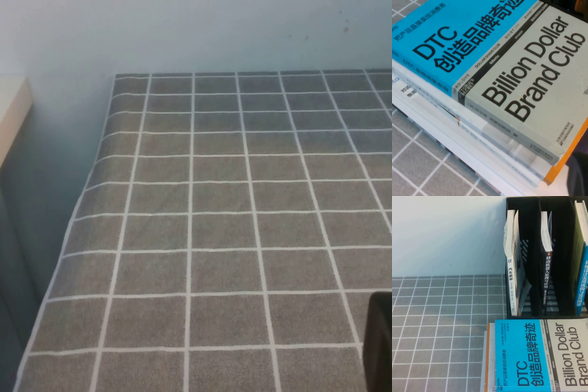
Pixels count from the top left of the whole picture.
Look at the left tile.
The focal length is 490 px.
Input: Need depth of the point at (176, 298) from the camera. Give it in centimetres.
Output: 32.1 centimetres, roughly.
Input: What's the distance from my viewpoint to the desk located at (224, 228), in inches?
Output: Roughly 14.6 inches from the viewpoint.
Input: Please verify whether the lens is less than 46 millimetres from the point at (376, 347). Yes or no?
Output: no
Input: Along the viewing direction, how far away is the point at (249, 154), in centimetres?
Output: I'd estimate 45.0 centimetres.
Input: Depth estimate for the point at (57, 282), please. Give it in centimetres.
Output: Around 33.8 centimetres.
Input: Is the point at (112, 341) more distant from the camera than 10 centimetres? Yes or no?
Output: yes
